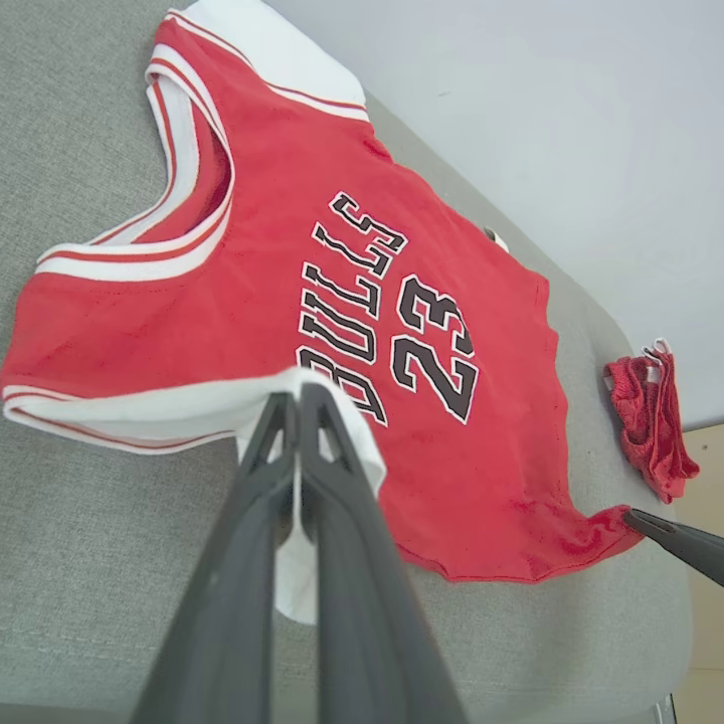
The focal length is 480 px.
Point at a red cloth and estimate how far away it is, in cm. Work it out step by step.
Pixel: (650, 422)
Edge pixels: (636, 357), (671, 501)
Size in the image = sqrt((671 - 636)^2 + (501 - 357)^2) = 148 px
Actual size ≈ 16.2 cm
Distance from the camera = focal length * actual size / size in the image = 480 * 16.2 / 148 = 52.5 cm
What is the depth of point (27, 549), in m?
0.18
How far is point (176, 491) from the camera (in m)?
0.21
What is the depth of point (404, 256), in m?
0.34
